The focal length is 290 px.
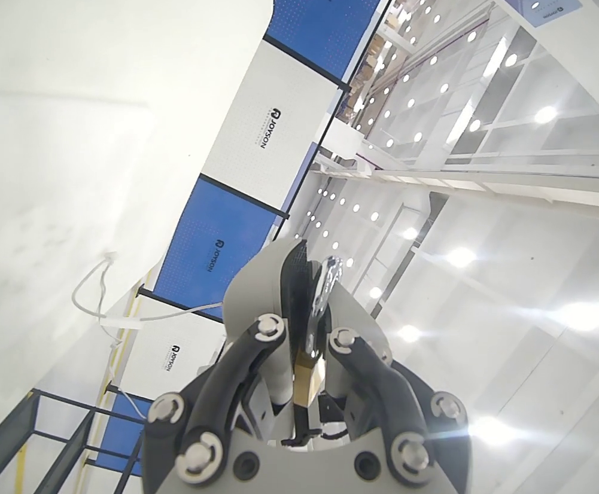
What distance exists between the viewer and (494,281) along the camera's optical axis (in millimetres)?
7148

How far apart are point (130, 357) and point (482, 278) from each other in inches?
322.47

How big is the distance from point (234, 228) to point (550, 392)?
680.6cm

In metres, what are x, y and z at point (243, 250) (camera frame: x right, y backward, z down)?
(-0.626, -3.277, 0.046)

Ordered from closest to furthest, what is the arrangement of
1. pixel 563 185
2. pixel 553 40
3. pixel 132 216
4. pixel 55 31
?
pixel 55 31, pixel 132 216, pixel 553 40, pixel 563 185

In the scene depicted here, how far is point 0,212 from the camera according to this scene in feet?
0.526

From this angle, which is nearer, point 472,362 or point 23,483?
point 23,483

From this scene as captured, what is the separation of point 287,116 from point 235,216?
115.2cm

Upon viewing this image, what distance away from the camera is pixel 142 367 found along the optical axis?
3.715 m

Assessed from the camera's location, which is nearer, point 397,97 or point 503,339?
point 503,339

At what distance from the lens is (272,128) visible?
2954 mm

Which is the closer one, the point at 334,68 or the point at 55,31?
the point at 55,31

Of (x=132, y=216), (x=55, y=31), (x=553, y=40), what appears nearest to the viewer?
(x=55, y=31)

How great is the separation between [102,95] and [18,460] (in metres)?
3.114

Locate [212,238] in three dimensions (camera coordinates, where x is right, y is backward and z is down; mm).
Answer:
(-967, -3232, -88)

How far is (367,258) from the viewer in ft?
38.363

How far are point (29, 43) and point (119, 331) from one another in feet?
12.778

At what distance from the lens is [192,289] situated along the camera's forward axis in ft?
11.064

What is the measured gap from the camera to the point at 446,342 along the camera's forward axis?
7636mm

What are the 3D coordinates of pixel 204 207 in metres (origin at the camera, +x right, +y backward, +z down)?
(-1.021, -3.156, -0.426)

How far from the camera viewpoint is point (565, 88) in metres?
6.666

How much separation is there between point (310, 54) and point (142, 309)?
3.384 m

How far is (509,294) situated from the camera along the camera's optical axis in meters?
6.668
